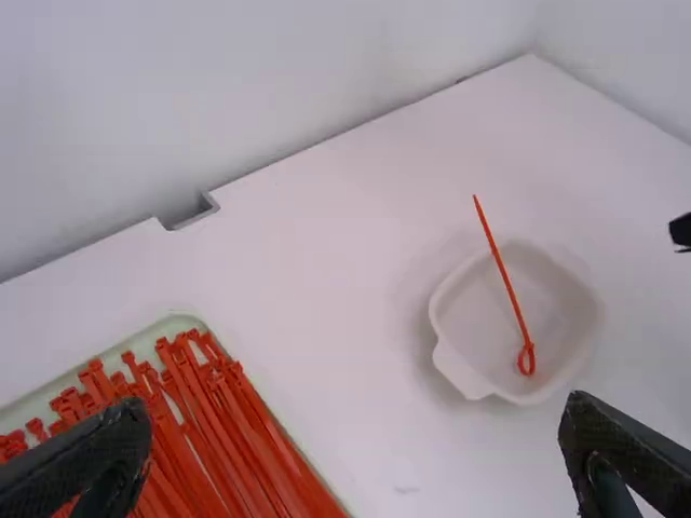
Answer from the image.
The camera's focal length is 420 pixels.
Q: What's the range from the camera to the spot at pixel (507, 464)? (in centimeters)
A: 37.1 cm
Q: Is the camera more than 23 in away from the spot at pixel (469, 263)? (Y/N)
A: N
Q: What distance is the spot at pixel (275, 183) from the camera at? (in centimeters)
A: 53.0 cm
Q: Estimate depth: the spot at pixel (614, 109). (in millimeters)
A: 793 mm
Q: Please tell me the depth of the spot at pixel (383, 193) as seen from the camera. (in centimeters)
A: 55.2 cm
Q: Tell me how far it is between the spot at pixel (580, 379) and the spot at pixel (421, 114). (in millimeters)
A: 451 mm
